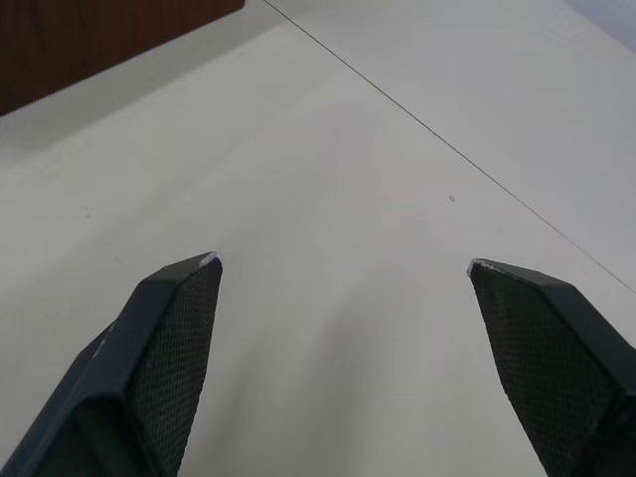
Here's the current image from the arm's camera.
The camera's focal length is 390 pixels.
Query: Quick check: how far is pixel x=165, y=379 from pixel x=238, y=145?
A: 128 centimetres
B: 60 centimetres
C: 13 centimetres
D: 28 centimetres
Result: C
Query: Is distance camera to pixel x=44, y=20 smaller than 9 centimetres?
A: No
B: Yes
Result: A
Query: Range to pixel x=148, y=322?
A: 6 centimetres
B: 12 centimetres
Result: A
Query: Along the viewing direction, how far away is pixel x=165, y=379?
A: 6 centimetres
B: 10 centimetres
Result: A
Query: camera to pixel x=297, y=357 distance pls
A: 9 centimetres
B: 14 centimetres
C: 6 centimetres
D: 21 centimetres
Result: B
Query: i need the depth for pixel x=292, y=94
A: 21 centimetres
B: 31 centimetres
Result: A
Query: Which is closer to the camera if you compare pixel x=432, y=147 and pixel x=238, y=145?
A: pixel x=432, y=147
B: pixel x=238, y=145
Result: B
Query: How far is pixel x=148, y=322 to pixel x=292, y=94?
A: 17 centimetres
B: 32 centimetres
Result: A
